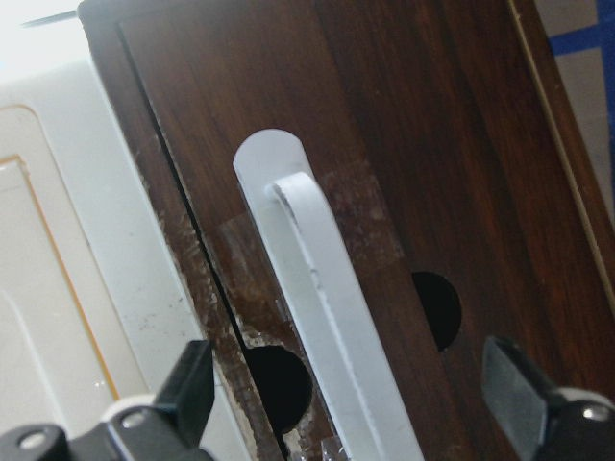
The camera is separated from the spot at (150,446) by 0.086 meters.
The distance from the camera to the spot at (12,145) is 0.174 meters.
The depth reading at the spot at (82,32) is 0.179 meters.
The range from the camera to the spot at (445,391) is 0.203 meters.
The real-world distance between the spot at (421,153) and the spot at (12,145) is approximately 0.169 meters.
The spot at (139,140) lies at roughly 0.177 meters from the camera.
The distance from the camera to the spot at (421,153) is 0.206 meters.
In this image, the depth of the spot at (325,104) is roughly 0.193 meters.
